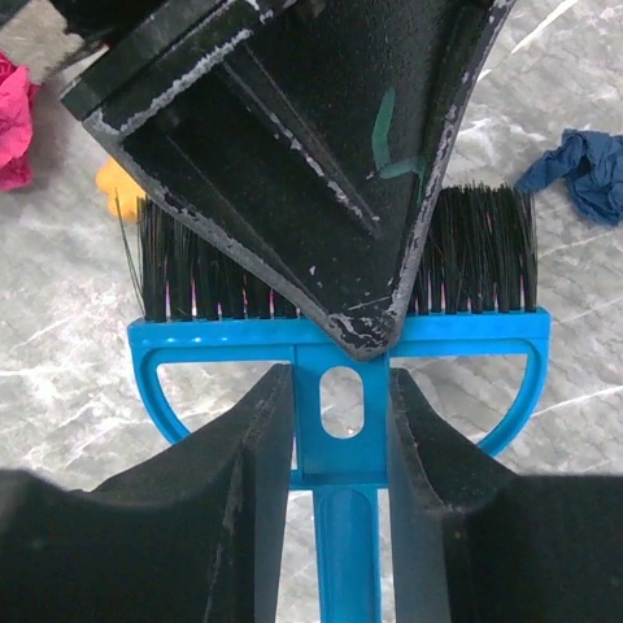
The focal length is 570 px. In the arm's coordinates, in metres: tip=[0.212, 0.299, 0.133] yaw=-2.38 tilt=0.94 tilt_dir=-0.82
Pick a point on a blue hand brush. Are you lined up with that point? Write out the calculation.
Blue hand brush: pixel (219, 318)
Where the gripper would land if lowered vertically: (340, 379)
Gap right in the picture ≈ -0.030 m
Gap up in the picture ≈ 0.016 m
Picture right, in the arm's axes = (cos(yaw), sin(yaw)) = (cos(-2.38), sin(-2.38)) = (-0.724, -0.690)
Picture up, in the arm's axes = (-sin(yaw), cos(yaw)) = (0.690, -0.724)
Move = gap right × picture right + gap up × picture up = -0.030 × (-0.724, -0.690) + 0.016 × (0.690, -0.724) = (0.033, 0.009) m
Goal = tip + move = (0.212, 0.299) + (0.033, 0.009) = (0.245, 0.308) m
Length of the move = √(0.033² + 0.009²) = 0.034 m
Lined up (within 0.02 m)? 0.034 ≥ 0.02, so no
